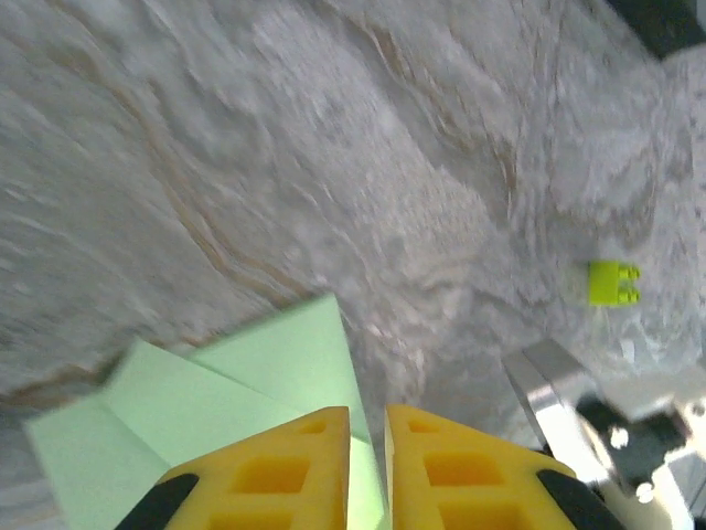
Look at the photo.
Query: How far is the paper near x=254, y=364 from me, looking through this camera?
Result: 14.5 cm
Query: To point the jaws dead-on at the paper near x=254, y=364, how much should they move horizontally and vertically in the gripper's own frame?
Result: left: 3.7 cm / down: 2.1 cm
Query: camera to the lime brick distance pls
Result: 29.8 cm
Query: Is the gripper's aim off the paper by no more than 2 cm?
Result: nope
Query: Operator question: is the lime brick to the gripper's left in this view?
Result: nope
